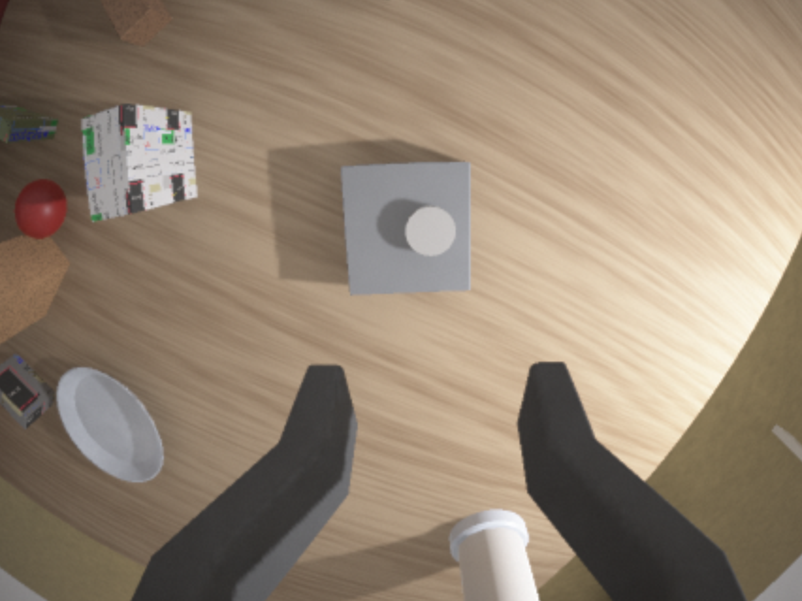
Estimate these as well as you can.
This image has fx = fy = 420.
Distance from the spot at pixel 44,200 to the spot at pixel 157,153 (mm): 140
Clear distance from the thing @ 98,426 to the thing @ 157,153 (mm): 174
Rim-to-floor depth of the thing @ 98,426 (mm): 15
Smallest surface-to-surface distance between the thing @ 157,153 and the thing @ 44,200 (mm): 96
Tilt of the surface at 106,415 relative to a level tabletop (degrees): 0
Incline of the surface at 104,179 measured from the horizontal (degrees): 0
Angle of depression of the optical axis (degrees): 71
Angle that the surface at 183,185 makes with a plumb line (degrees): 0
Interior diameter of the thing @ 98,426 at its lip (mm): 144
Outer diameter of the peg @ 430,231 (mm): 34
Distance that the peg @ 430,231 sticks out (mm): 8
